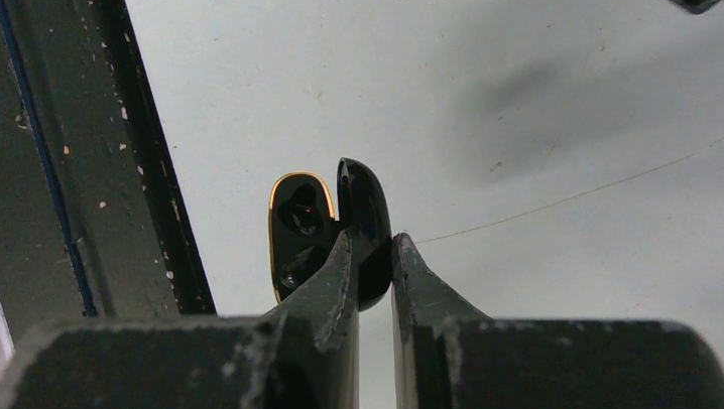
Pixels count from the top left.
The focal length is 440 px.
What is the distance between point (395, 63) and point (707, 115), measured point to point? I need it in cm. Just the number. 17
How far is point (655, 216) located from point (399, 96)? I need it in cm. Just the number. 15
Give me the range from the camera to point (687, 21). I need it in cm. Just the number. 21
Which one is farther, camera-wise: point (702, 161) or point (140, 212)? point (140, 212)
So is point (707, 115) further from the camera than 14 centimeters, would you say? yes
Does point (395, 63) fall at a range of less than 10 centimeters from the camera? no
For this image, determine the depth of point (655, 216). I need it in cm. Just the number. 22
